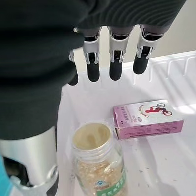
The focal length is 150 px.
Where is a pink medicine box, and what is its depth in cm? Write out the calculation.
Pixel: (146, 119)
Endpoints: (114, 122), (179, 115)
Apparent size = sqrt((179 - 114)^2 + (122 - 115)^2) = 65 px
Actual size ≈ 11.1 cm
Depth = focal length * actual size / apparent size = 150 * 11.1 / 65 = 25.6 cm
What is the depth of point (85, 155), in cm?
13.1
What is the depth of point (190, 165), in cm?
20.7
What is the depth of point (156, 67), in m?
0.272
